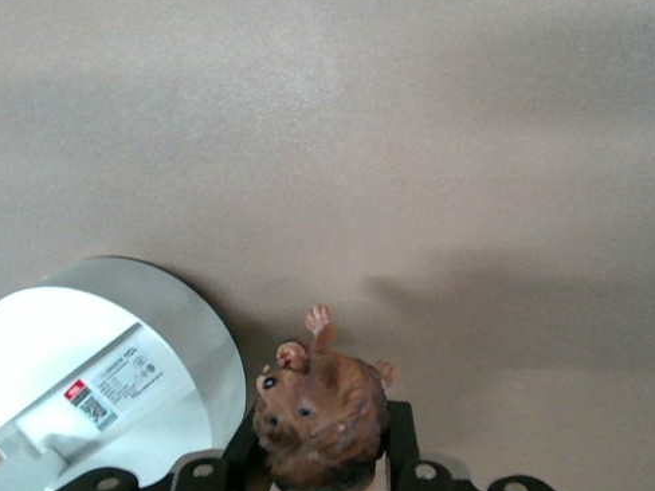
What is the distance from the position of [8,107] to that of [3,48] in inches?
0.94

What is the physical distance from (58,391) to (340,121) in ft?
0.568

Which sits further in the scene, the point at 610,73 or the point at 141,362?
the point at 141,362

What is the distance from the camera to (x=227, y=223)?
0.733 feet

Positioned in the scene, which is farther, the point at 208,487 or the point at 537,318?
the point at 537,318

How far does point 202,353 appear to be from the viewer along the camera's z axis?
0.717 feet

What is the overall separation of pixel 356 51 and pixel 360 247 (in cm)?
7.5

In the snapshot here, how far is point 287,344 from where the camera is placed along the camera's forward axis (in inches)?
4.95

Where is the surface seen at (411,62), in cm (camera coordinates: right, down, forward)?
(3.0, -6.6, 18.6)

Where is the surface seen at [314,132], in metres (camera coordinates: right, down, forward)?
(-0.005, -0.044, 0.202)

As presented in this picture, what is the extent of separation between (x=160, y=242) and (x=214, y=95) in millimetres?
69

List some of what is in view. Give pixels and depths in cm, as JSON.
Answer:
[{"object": "lion statue", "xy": [318, 401], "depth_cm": 11.8}, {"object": "label", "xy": [124, 378], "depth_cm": 23.0}]

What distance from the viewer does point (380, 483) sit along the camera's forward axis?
9.49 inches

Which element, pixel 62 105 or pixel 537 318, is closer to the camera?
pixel 537 318

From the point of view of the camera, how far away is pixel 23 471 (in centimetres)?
23.5

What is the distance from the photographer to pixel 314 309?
0.176 meters

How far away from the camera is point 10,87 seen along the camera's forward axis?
0.752ft

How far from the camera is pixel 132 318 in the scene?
8.13 inches
